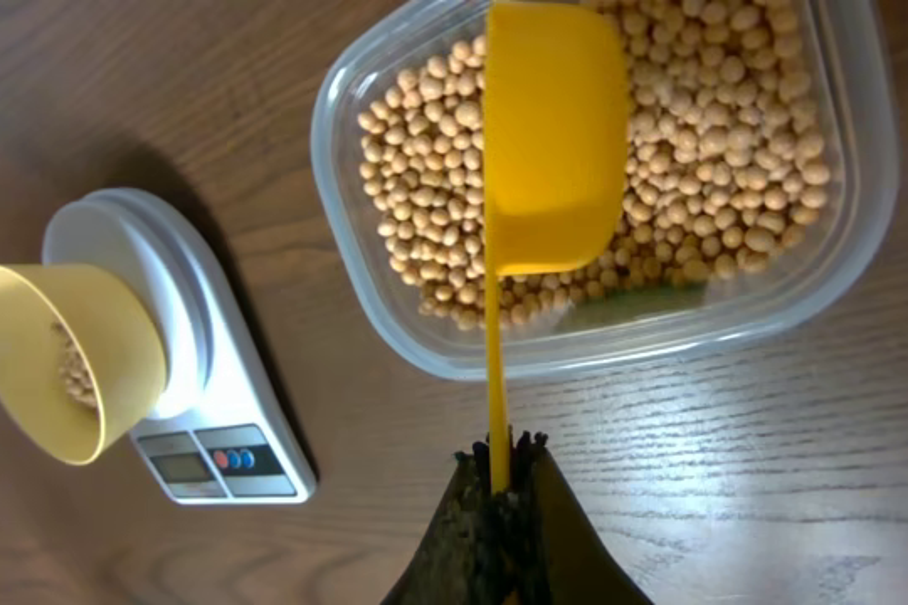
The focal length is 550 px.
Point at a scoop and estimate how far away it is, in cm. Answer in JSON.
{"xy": [554, 110], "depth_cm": 11.1}
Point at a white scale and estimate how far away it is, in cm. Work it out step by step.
Position in the image: (214, 437)
Edge pixels: (96, 192), (251, 504)
Apparent span = √((251 − 96)² + (504 − 192)²) = 348 px
Real span ≈ 21.8 cm
Depth = focal length × real span / apparent span = 550 × 21.8 / 348 = 34.5 cm
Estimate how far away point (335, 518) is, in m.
0.355
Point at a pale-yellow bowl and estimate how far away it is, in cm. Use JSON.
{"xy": [31, 392], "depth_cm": 33.4}
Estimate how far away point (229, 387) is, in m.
0.326
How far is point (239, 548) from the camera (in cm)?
41.8
